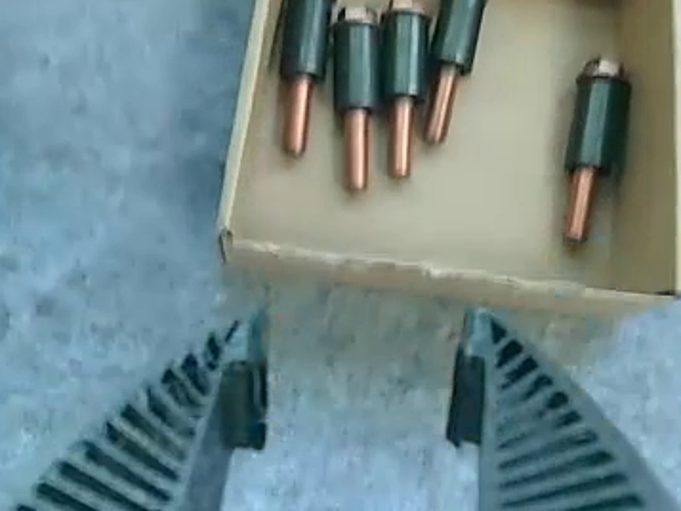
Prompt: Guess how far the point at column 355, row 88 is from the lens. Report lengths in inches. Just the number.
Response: 13

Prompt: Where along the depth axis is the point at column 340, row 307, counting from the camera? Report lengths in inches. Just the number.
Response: 13

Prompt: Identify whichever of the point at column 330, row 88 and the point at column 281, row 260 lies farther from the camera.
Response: point at column 330, row 88

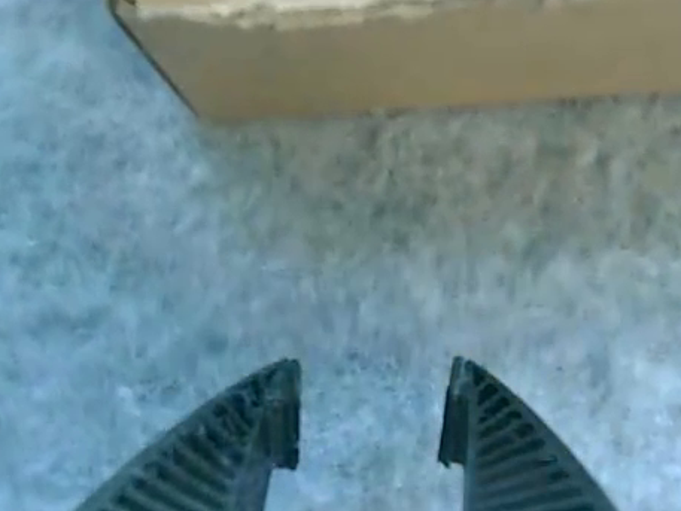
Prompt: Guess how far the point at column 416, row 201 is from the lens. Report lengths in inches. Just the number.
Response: 6

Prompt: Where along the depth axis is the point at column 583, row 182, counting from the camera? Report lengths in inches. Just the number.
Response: 6

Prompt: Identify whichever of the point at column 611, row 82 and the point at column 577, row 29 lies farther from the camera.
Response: point at column 611, row 82

